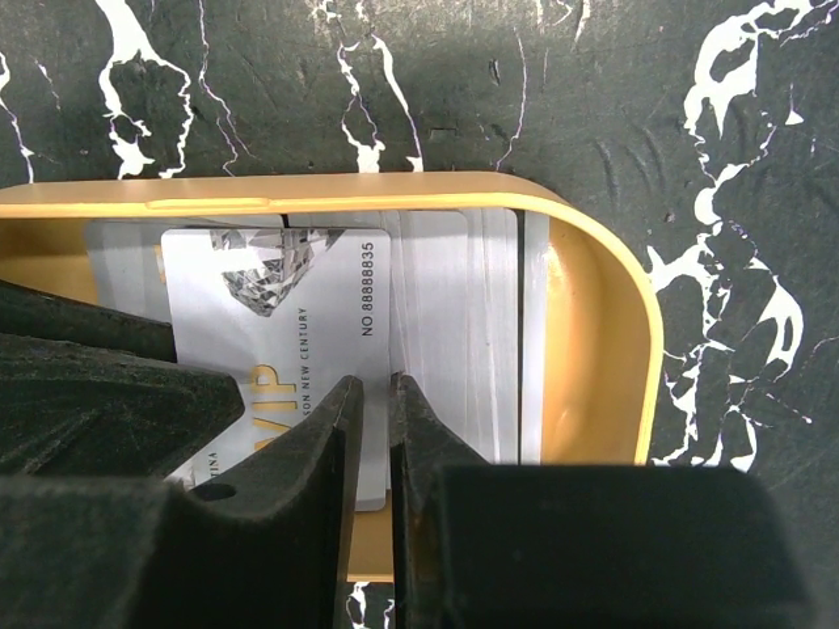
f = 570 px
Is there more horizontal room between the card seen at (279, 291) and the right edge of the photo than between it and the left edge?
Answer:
yes
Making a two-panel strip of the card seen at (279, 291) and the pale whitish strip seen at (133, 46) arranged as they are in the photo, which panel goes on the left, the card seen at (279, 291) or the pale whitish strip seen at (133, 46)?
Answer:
the pale whitish strip
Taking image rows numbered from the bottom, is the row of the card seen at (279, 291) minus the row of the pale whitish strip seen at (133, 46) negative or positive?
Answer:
negative
